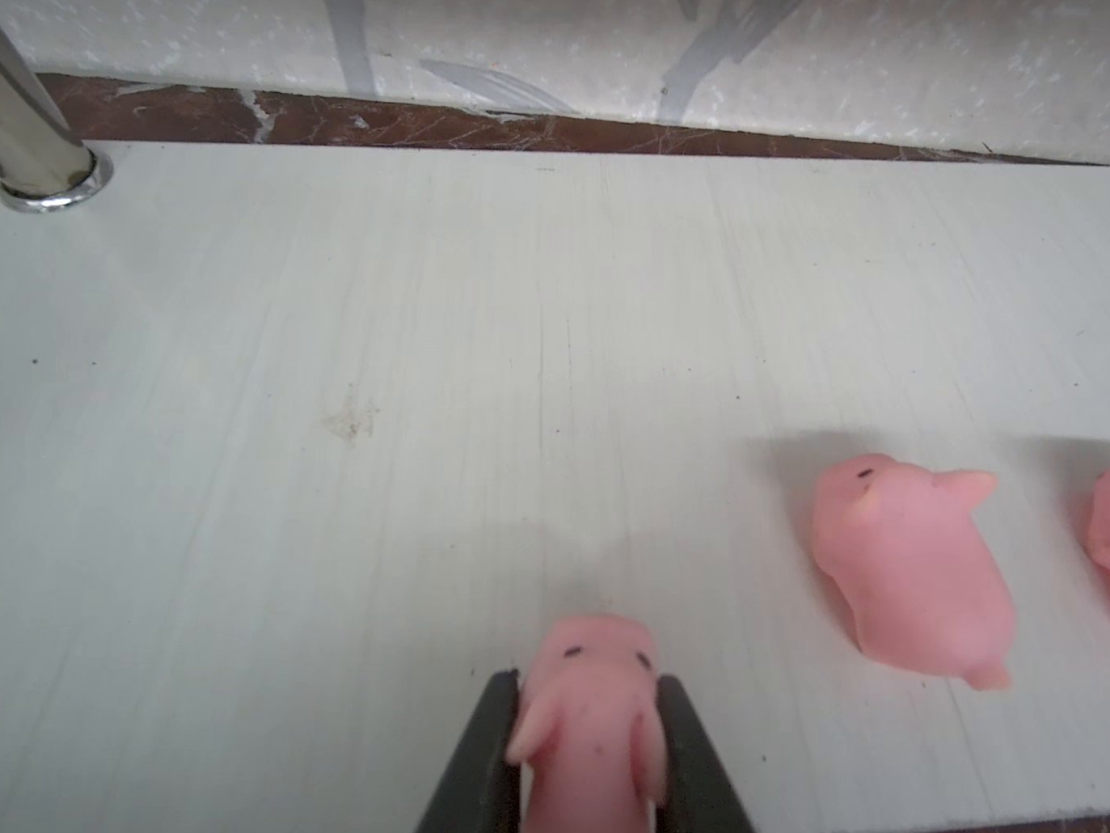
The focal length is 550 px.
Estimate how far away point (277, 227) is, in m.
0.177
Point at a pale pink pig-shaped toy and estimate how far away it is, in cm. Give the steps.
Position in the image: (591, 730)
Opposite edges: (507, 750), (665, 750)
Span in the image = 665 - 507 = 158 px
Physical span: about 2.2 cm
Distance = focal length * physical span / span in the image = 550 * 2.2 / 158 = 7.7 cm
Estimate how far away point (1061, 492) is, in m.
0.146
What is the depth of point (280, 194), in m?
0.184
